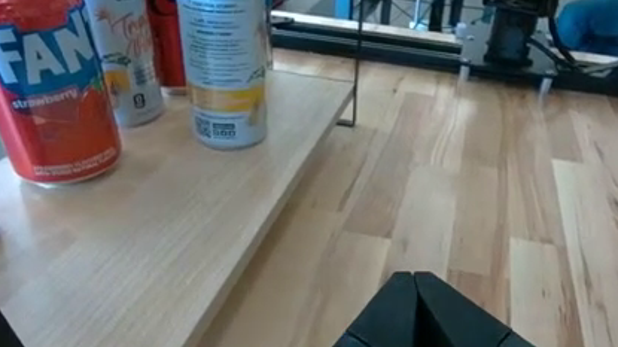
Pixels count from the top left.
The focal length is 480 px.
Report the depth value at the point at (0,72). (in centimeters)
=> Estimated at 28.7 cm.
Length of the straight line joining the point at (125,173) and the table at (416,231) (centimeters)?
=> They're about 20.9 cm apart.
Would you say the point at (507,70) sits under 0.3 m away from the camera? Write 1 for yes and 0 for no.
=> 0
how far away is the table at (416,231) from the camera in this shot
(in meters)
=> It's 0.361 m away.
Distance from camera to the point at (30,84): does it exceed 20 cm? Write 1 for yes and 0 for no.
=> 1
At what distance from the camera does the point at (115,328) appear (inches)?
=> Roughly 9.1 in.
